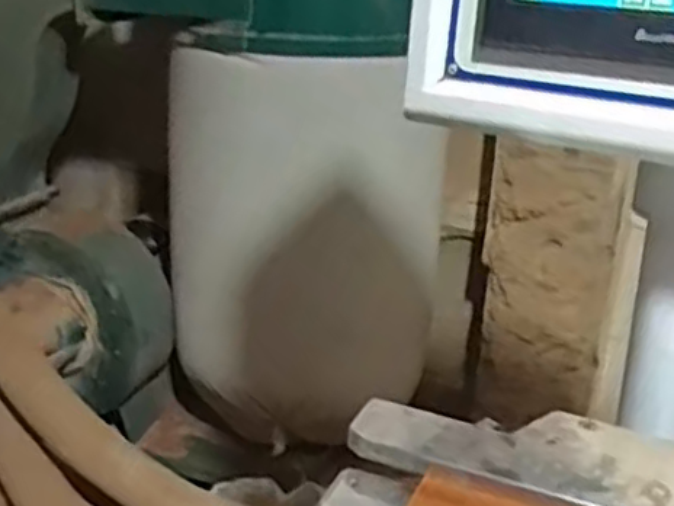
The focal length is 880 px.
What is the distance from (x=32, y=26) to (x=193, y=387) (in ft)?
2.952

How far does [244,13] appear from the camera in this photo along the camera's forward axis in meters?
1.630

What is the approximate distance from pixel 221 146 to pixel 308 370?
20.54 inches

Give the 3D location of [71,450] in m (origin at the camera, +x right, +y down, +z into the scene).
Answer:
(-0.527, 0.392, 1.733)

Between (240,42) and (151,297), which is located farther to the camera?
(151,297)

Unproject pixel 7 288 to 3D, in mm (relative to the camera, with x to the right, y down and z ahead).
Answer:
(-700, 76, 1849)

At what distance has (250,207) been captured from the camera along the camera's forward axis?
181.7 centimetres

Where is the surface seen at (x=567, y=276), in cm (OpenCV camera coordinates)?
(53.2, 5.5, 204.7)

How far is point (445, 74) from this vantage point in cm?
72.2

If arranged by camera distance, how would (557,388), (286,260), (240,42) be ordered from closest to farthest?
(240,42) → (286,260) → (557,388)

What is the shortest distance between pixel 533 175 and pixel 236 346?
0.784m

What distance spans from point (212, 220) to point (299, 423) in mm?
495

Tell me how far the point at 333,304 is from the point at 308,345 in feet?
0.380

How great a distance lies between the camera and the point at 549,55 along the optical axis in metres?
0.669

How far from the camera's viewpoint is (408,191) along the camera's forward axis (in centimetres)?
183.3

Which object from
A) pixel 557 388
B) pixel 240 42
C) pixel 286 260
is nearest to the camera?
pixel 240 42

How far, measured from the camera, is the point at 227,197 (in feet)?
6.027

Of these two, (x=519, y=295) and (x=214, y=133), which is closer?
(x=214, y=133)

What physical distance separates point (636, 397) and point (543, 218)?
130.7 centimetres

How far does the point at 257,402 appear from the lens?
201.2 cm

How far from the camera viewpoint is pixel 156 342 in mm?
2056

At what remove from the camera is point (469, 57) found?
710 mm
